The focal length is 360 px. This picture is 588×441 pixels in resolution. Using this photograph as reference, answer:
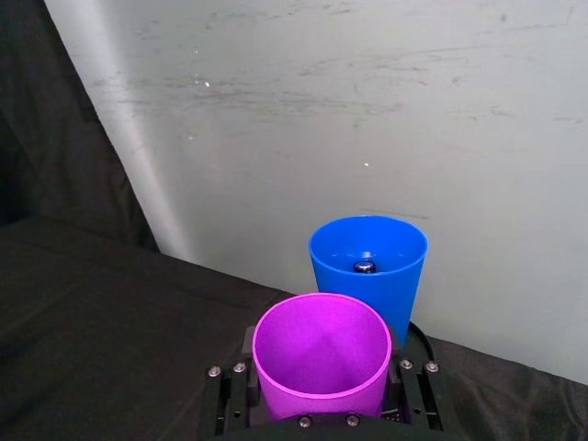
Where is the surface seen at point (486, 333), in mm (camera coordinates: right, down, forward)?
(367, 213, 682)

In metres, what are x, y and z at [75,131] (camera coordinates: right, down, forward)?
(-0.458, -0.188, 0.756)

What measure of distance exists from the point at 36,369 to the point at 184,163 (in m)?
0.555

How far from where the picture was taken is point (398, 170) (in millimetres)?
593

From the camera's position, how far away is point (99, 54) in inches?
31.18

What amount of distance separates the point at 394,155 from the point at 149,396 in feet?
1.548

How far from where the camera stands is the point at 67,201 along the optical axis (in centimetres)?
78.5

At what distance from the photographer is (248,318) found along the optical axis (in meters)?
0.399

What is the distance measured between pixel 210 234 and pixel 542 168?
0.726 metres

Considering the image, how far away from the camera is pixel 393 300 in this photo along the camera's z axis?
0.629 ft

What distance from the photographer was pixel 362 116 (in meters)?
0.576

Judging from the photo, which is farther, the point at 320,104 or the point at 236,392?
the point at 320,104

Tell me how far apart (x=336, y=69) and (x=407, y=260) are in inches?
16.73

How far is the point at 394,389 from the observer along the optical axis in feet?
0.416

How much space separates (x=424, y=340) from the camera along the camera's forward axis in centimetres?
24.0

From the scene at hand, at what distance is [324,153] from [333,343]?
53.2cm

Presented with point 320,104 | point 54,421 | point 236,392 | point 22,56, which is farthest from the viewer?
point 22,56

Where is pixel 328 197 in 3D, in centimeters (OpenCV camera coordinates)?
(6.7, -4.4, 69.3)

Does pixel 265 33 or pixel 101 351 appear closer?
pixel 101 351

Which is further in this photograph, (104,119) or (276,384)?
(104,119)

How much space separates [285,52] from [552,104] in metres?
0.386

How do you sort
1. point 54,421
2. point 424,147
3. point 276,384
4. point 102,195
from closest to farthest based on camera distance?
point 276,384 → point 54,421 → point 424,147 → point 102,195

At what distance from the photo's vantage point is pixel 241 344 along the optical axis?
0.370 metres
